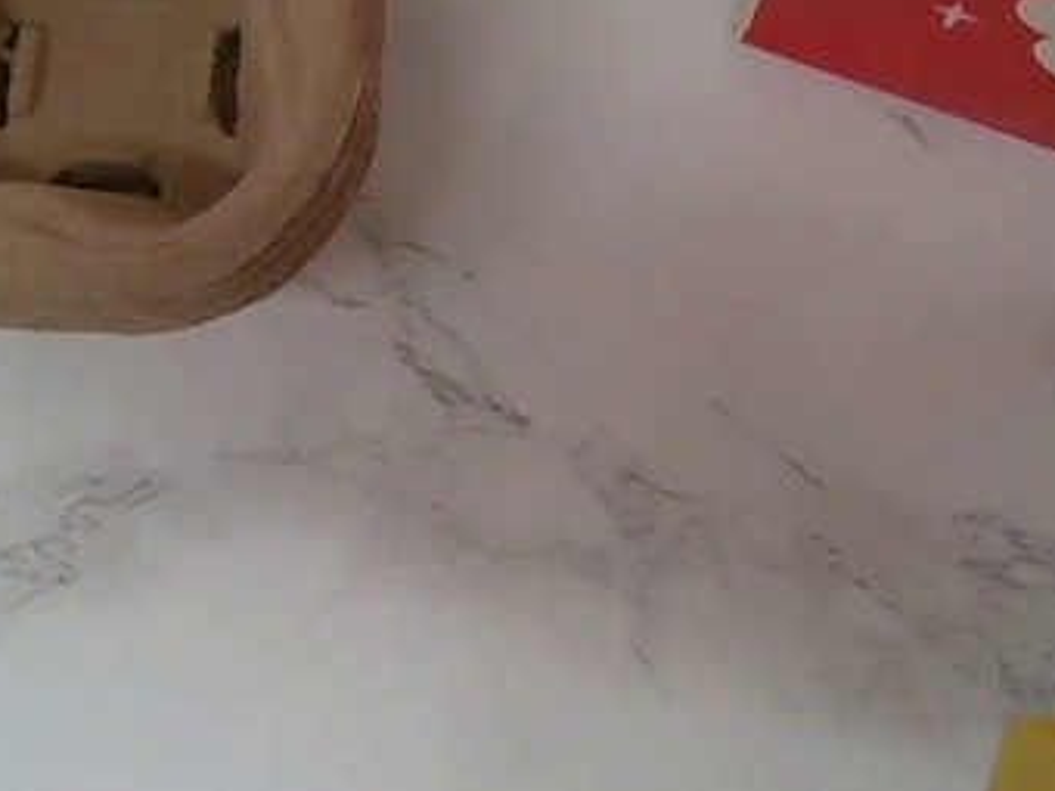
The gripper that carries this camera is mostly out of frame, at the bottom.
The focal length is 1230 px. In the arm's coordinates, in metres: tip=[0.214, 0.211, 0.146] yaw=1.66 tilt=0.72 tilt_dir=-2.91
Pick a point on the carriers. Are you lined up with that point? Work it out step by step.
Carriers: pixel (72, 44)
Spot straight below the gripper: (480, 702)
Gap right in the image ≈ -0.076 m
Gap up in the image ≈ 0.121 m
Image right, in the arm's axes = (cos(yaw), sin(yaw)) = (cos(1.66), sin(1.66)) = (-0.089, 0.996)
Image up, in the arm's axes = (-sin(yaw), cos(yaw)) = (-0.996, -0.089)
Move = gap right × image right + gap up × image up = -0.076 × (-0.089, 0.996) + 0.121 × (-0.996, -0.089) = (-0.114, -0.086) m
New position = tip + move = (0.214, 0.211) + (-0.114, -0.086) = (0.100, 0.125) m
Length of the move = √((-0.114)² + (-0.086)²) = 0.143 m
Lined up (within 0.02 m)? 0.143 ≥ 0.02, so no
